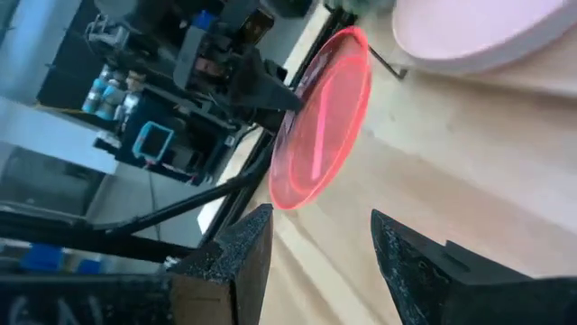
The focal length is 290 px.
To reach the plate located at (x=321, y=117), the hand has to go right.
In camera coordinates, the plate located at (x=321, y=117) has a depth of 282 mm.
